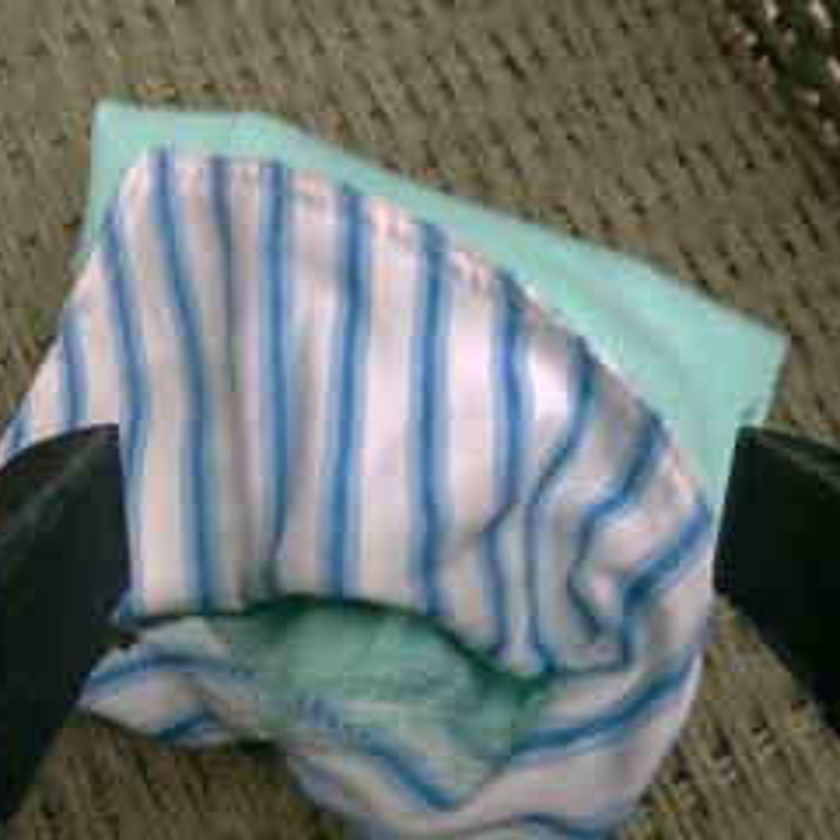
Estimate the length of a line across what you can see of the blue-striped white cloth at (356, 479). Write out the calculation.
Actual size ≈ 13.3 cm
Edges: (102, 239), (656, 763)
Size in the image = √((656 − 102)² + (763 − 239)²) = 763 px
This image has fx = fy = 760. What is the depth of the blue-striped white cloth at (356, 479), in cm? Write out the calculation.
Depth = focal length × actual size / size in the image = 760 × 13.3 / 763 = 13.2 cm
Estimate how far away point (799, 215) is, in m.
0.20
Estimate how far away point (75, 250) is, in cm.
18.4
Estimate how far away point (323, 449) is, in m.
0.13
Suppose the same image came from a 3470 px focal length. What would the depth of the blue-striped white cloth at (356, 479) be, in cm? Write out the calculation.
Depth = focal length × actual size / size in the image = 3470 × 13.3 / 763 = 60.5 cm
